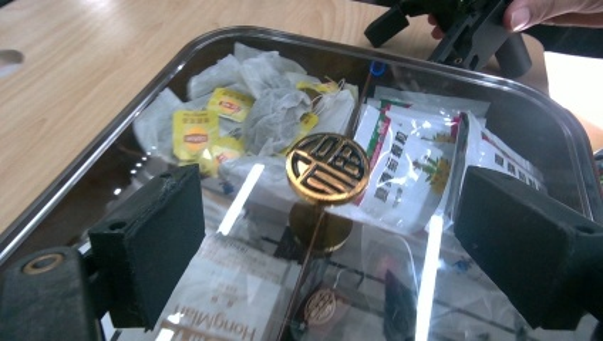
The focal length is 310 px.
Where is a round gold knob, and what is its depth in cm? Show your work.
Pixel: (327, 168)
Edge pixels: (286, 169), (369, 169)
Size in pixels = 369 - 286 = 83 px
Real size ≈ 3.2 cm
Depth = focal length * real size / size in pixels = 310 * 3.2 / 83 = 12.0 cm
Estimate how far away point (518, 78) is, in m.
0.299
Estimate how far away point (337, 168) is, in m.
0.120
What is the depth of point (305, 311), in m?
0.136
